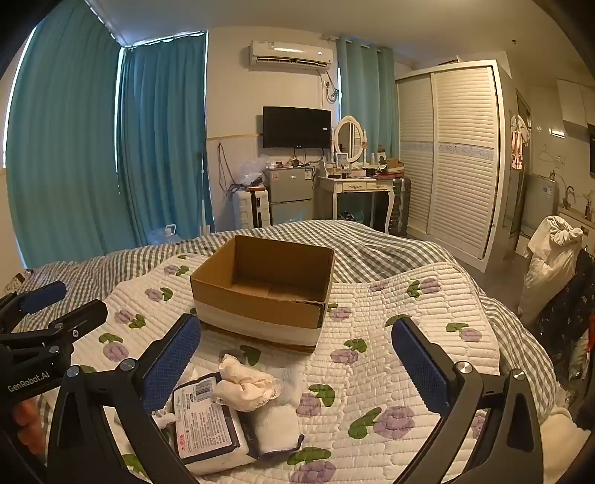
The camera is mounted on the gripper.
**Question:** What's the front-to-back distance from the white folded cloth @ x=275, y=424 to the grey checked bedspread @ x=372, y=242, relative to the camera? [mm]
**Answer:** 453 millimetres

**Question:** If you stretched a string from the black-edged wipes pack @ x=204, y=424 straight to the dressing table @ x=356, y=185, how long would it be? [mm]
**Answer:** 2224 millimetres

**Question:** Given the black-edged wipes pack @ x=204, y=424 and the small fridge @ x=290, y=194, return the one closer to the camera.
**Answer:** The black-edged wipes pack

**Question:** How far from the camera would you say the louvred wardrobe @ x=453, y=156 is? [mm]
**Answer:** 1786 millimetres

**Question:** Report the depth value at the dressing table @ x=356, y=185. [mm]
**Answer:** 2132 millimetres

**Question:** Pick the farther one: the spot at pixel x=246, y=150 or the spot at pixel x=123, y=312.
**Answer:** The spot at pixel x=246, y=150

